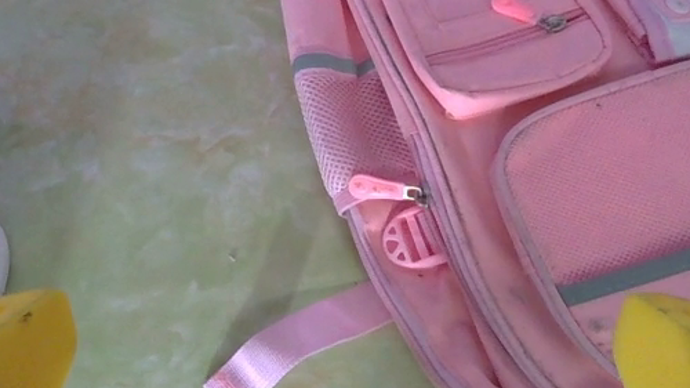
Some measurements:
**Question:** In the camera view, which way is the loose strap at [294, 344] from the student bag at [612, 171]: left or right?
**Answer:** left

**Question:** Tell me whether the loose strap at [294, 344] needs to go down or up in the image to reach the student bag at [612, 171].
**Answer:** up

